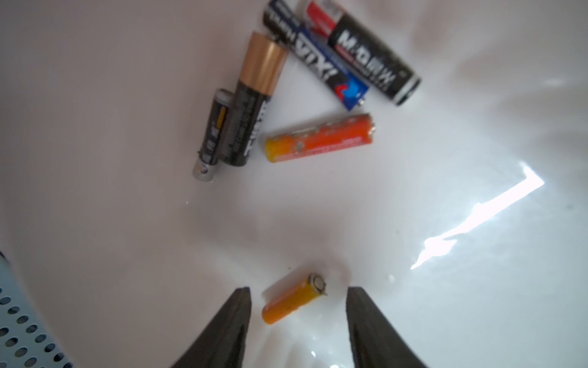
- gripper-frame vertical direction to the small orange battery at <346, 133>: Up
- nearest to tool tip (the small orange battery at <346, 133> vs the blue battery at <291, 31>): The small orange battery
